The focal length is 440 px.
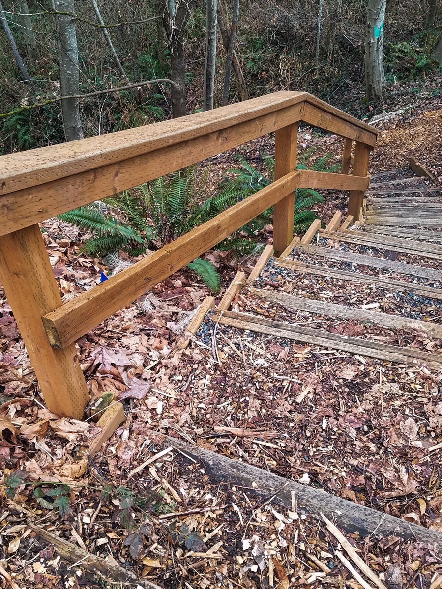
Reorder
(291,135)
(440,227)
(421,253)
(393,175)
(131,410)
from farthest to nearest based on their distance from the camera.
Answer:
(393,175) → (440,227) → (421,253) → (291,135) → (131,410)

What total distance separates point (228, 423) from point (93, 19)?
13.5m

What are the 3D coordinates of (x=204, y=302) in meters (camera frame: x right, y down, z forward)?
(-0.11, 0.05, 2.77)

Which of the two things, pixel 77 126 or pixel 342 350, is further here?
pixel 77 126

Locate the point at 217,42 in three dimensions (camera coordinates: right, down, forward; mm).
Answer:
(-114, -7117, 12600)

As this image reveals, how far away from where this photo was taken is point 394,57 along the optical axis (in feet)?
42.1

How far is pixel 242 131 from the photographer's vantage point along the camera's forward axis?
2.68 m

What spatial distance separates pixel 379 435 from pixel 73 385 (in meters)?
1.36

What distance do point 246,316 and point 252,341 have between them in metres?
0.24

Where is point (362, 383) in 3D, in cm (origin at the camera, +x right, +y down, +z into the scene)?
(72, 46, 231)

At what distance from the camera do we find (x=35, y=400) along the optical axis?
1918 mm

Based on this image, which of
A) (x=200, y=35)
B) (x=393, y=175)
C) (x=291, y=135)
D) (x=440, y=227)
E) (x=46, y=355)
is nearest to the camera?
(x=46, y=355)

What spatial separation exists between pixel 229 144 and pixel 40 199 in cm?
142

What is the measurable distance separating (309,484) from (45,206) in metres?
1.47

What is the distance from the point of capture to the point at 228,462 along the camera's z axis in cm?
179

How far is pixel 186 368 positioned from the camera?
2.34 meters

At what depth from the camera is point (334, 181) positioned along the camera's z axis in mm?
4824

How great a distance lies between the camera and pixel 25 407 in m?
1.88

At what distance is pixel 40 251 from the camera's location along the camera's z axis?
1523 millimetres

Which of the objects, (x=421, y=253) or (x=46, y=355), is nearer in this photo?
(x=46, y=355)

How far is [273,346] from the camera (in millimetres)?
2575

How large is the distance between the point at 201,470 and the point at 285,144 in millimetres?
2601

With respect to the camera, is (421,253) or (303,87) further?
(303,87)
